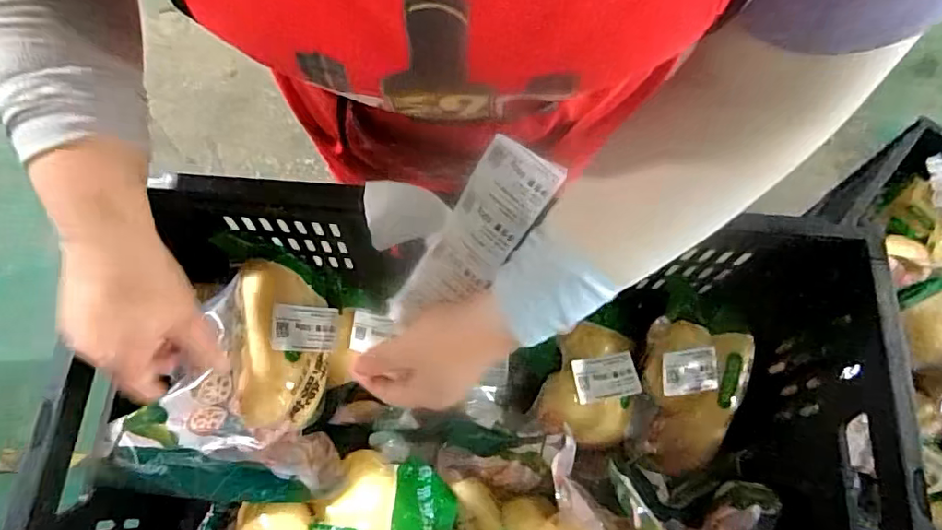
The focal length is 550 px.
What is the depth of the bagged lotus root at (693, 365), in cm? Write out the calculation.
Edges: (720, 302), (653, 470)
True size ~ 17.1 cm
Size in the image = sqrt((720 - 653)**2 + (470 - 302)**2) = 181 px
Depth = focal length * true size / size in the image = 550 * 17.1 / 181 = 52.0 cm
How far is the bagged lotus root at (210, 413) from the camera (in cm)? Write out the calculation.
Edges: (257, 259), (256, 503)
True size ~ 20.7 cm
Size in the image = sqrt((257 - 256)**2 + (503 - 259)**2) = 244 px
Depth = focal length * true size / size in the image = 550 * 20.7 / 244 = 46.7 cm
